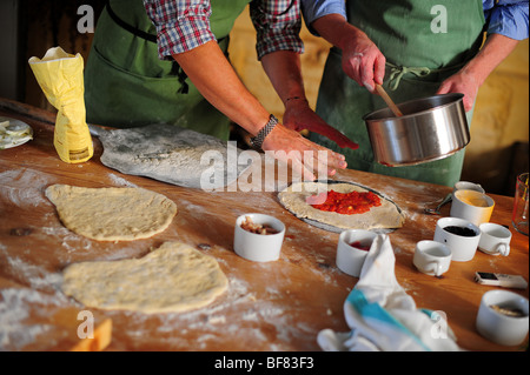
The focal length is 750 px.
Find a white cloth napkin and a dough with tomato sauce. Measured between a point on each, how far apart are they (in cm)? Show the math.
White cloth napkin: pixel (386, 313), depth ≈ 118.9 cm
Dough with tomato sauce: pixel (336, 219), depth ≈ 154.5 cm
Difference across the image ≈ 14.3 cm
Depth difference = 154.5 − 118.9 = 35.6 cm
Distance = √(difference across the image² + depth difference²) = √(14.3² + 35.6²) = 38.4 cm
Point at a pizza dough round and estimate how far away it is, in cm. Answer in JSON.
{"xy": [148, 281], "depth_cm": 127.7}
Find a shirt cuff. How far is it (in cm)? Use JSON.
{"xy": [183, 37], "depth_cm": 155.6}
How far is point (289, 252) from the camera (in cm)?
141.0
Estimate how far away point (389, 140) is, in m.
1.456
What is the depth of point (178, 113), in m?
1.986
